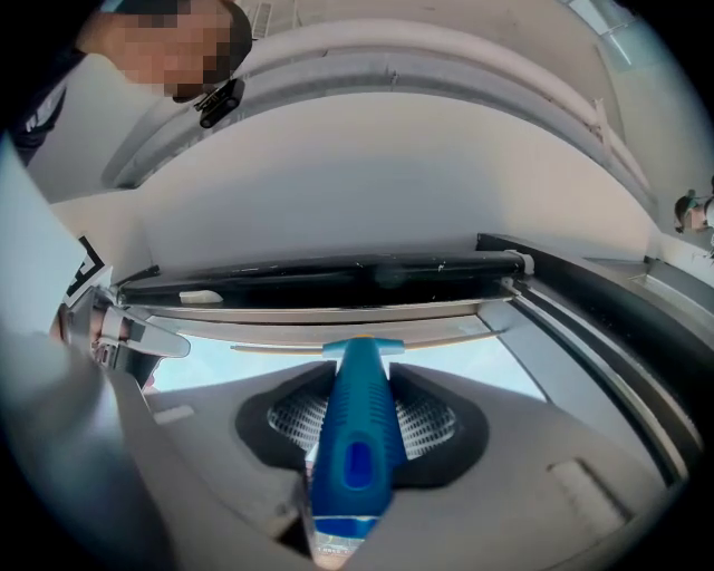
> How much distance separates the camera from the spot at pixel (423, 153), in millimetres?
222 millimetres.
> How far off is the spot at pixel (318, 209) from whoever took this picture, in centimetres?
26.1 centimetres.
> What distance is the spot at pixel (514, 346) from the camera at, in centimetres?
16.4 centimetres.
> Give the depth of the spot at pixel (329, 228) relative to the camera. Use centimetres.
27.4 centimetres.
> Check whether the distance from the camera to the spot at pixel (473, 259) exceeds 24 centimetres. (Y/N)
N.
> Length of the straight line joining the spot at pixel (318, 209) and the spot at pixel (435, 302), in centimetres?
22.8 centimetres.
